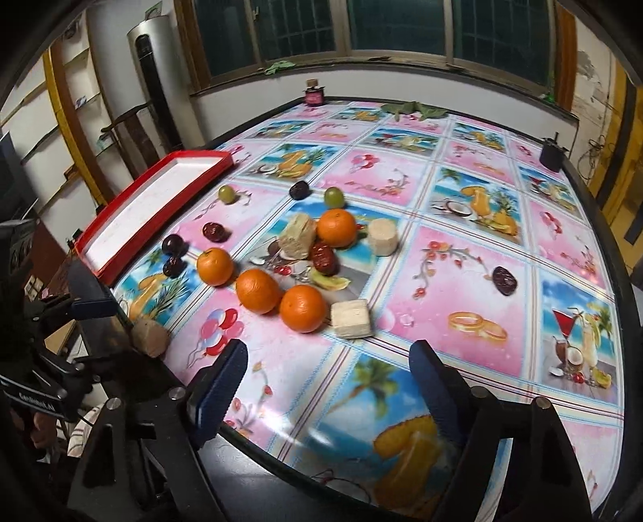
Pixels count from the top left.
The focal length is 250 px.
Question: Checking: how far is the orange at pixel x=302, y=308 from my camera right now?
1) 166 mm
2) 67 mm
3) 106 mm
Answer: 1)

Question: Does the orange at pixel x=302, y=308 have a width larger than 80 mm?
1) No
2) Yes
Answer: 1)

